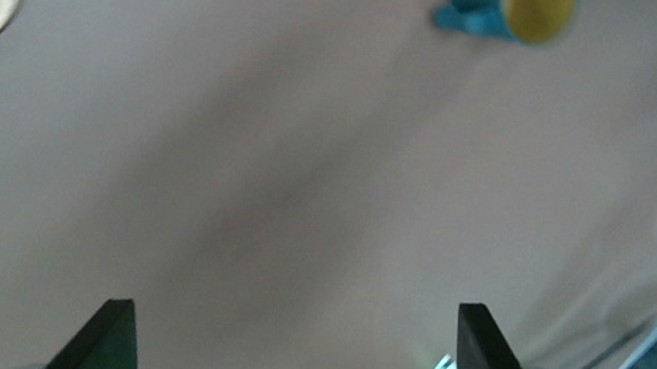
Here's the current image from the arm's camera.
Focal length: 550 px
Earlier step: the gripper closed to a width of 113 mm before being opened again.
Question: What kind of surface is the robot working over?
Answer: A plain, pale greyish surface, maybe cloth-covered

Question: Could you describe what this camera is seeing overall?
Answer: The view looks onto a mostly empty, pale greyish surface with soft shadows across it. A blue and yellow object is cut off at the top, and a bit of something whitish shows in the top left corner. Two dark gripper fingers poke in from the bottom, with some partly visible items near the lower right.

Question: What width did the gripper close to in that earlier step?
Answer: 113 mm

Question: How far left/right must the TCP travel to sit in line with the cup at 519,0? Use a full sentence.
Answer: The left-right offset of the cup at 519,0 with respect to the end effector is 17.4 cm to the right.

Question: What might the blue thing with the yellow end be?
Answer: Possibly a cup or mug

